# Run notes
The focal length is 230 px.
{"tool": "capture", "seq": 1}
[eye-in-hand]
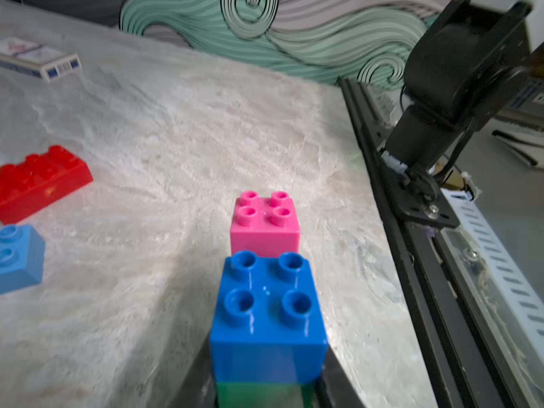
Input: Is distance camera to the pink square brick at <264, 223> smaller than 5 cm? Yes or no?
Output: no
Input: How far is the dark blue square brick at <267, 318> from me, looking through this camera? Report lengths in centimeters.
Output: In camera coordinates, the dark blue square brick at <267, 318> has a depth of 6.5 cm.
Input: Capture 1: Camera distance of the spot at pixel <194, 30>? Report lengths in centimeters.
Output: The spot at pixel <194, 30> is at a depth of 50.4 cm.
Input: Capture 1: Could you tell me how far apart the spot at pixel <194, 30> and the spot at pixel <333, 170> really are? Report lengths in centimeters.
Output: Straight-line distance, the spot at pixel <194, 30> to the spot at pixel <333, 170>: 46.4 cm.
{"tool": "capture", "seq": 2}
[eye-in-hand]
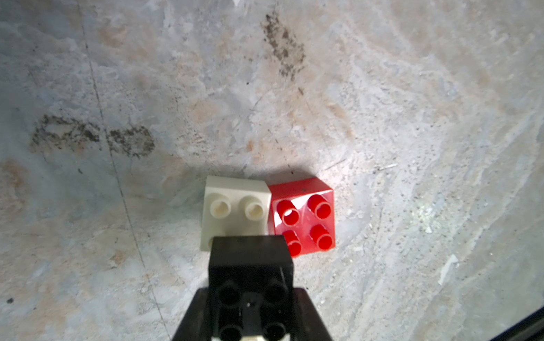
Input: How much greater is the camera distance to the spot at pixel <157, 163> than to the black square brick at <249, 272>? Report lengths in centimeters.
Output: The depth of the spot at pixel <157, 163> exceeds that of the black square brick at <249, 272> by 3.2 cm.
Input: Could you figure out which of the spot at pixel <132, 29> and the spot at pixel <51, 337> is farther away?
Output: Of the spot at pixel <132, 29> and the spot at pixel <51, 337>, the more remote from the camera is the spot at pixel <51, 337>.
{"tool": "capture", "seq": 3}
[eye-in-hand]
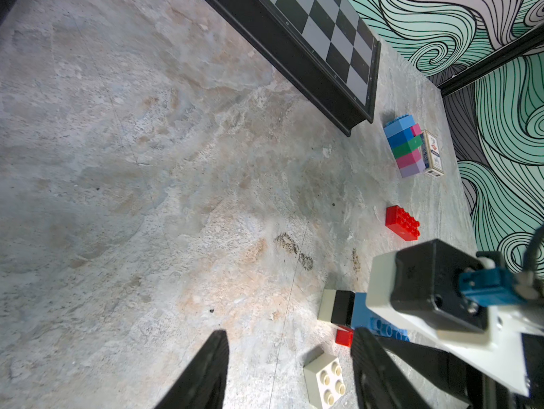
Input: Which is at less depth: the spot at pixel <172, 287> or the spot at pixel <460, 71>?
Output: Comparing the spot at pixel <172, 287> and the spot at pixel <460, 71>, the smaller distance from the camera belongs to the spot at pixel <172, 287>.
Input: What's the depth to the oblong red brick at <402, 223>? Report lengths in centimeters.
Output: From where the picture was taken, the oblong red brick at <402, 223> is about 34.4 cm away.
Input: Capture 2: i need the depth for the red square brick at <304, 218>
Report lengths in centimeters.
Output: In camera coordinates, the red square brick at <304, 218> has a depth of 12.0 cm.
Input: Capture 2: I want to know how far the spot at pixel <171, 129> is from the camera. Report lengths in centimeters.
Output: The photo places the spot at pixel <171, 129> at a depth of 11.4 cm.
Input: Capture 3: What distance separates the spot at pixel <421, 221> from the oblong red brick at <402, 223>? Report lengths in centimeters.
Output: The spot at pixel <421, 221> and the oblong red brick at <402, 223> are 11.5 cm apart.
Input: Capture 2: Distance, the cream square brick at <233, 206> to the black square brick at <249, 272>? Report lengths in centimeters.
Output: The distance of the cream square brick at <233, 206> from the black square brick at <249, 272> is about 3.2 cm.
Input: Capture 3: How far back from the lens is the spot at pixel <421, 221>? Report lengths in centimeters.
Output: As far as I can tell, the spot at pixel <421, 221> is 42.2 cm from the camera.
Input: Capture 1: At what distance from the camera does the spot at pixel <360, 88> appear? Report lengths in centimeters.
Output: The estimated depth of the spot at pixel <360, 88> from the camera is 51.4 cm.
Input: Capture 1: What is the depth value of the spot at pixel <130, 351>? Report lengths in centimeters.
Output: The depth of the spot at pixel <130, 351> is 12.5 cm.
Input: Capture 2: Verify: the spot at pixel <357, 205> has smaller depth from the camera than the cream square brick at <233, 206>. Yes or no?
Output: no
